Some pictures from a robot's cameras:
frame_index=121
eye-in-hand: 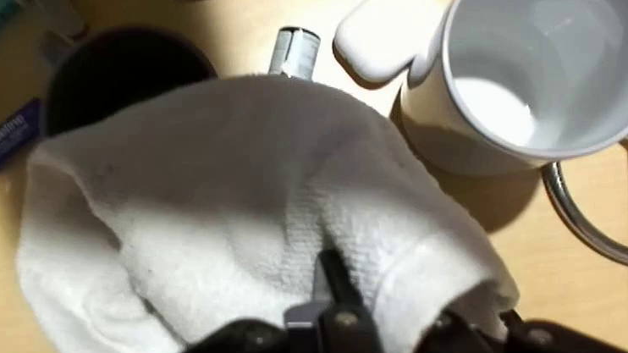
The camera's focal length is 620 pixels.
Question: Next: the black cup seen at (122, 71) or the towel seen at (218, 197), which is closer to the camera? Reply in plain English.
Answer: It's the towel.

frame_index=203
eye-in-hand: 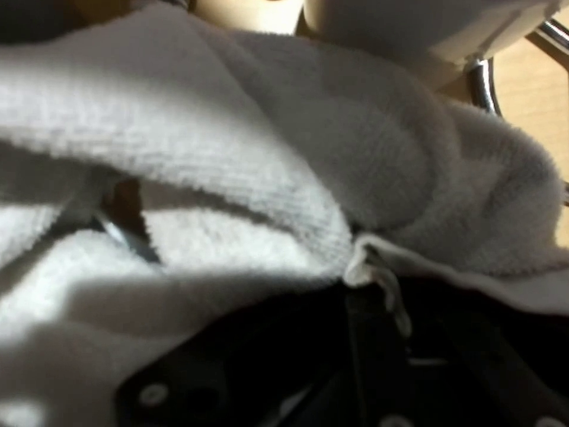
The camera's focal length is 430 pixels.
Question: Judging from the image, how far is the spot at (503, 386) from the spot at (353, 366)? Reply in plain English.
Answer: ~0.027m

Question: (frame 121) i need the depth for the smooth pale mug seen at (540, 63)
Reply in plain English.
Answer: The smooth pale mug seen at (540, 63) sits about 0.349m away.

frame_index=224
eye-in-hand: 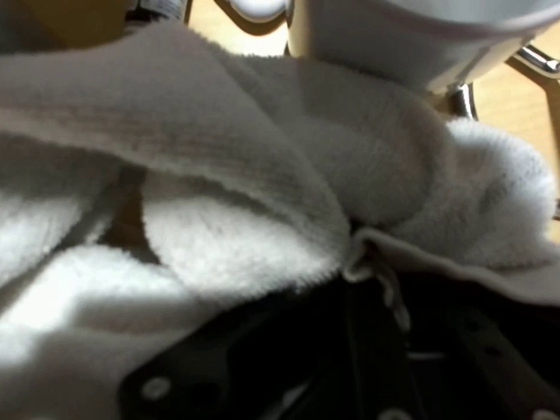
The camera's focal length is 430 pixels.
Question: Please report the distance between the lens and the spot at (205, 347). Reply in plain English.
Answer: The camera is 0.096m from the spot at (205, 347).

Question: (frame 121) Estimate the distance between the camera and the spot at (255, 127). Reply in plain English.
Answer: Somewhere near 0.181m.

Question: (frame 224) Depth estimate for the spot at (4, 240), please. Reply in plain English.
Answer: Its depth is about 0.118m.

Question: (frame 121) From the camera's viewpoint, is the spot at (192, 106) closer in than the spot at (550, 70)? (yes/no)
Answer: yes

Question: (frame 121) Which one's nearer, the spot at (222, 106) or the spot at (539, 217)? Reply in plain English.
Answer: The spot at (222, 106) is in front.

